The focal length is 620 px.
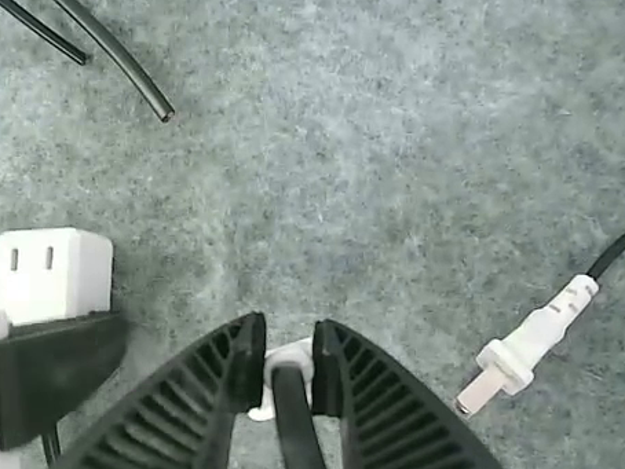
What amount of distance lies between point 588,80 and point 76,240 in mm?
163

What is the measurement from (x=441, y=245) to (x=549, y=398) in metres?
0.05

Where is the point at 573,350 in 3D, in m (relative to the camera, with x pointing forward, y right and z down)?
(0.185, 0.077, 0.034)

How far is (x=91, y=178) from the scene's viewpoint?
20.7 cm

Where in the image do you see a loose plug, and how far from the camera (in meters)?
[522, 351], 0.169 meters

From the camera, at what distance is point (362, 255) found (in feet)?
0.64

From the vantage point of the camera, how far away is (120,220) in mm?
204

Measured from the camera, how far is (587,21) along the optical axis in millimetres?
195

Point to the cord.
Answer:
(298,454)

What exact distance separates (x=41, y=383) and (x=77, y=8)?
12.4 centimetres

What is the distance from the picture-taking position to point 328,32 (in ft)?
0.67

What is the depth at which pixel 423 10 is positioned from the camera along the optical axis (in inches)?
7.93

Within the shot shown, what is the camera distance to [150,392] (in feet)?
0.33

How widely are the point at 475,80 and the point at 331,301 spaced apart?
83 mm

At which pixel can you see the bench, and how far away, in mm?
[430, 112], 197 mm

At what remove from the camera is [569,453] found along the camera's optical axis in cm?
18.2

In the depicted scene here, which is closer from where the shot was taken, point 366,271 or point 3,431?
point 3,431

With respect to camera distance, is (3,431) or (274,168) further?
(274,168)

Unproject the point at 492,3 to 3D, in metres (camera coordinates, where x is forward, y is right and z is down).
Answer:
(0.199, 0.057, -0.074)
